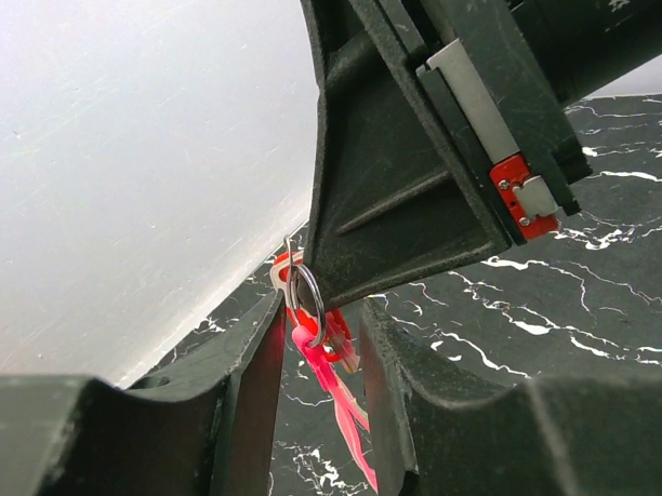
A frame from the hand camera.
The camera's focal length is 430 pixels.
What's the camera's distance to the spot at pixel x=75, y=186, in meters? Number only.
0.473

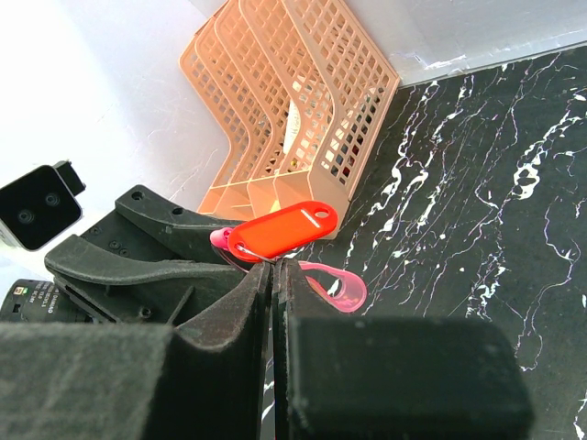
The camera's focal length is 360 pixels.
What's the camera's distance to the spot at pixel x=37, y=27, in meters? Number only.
0.597

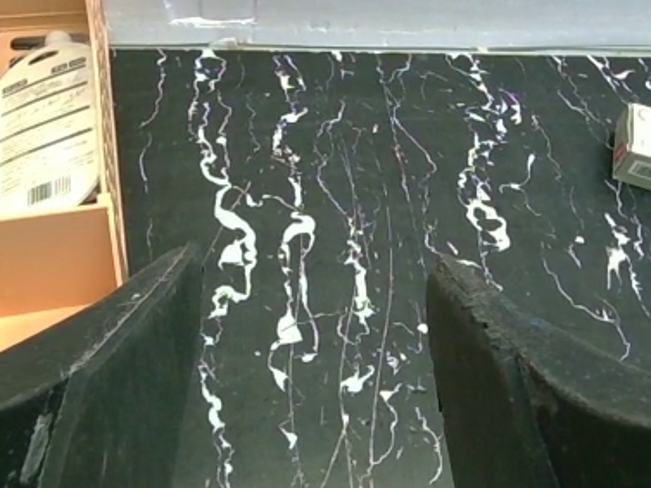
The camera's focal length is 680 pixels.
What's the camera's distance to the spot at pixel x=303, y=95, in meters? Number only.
0.515

